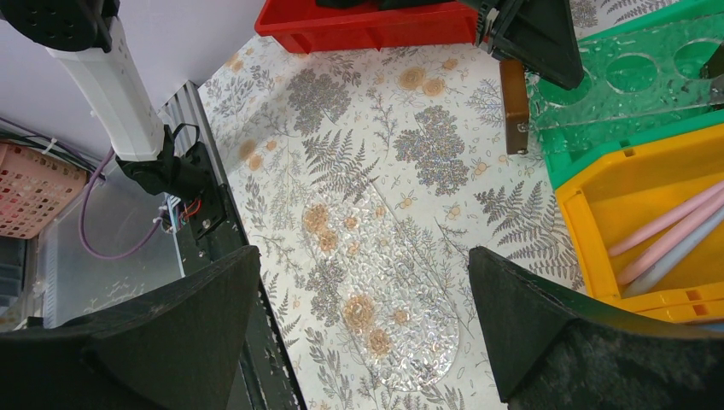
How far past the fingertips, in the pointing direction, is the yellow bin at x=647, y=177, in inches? 5.6in
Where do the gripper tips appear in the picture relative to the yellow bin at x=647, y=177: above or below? below
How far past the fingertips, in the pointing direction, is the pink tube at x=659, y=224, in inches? 4.0in
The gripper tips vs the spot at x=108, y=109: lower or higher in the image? lower
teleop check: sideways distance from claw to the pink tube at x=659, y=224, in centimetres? 24.2cm right
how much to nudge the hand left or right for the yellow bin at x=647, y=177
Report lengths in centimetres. 24.4cm right
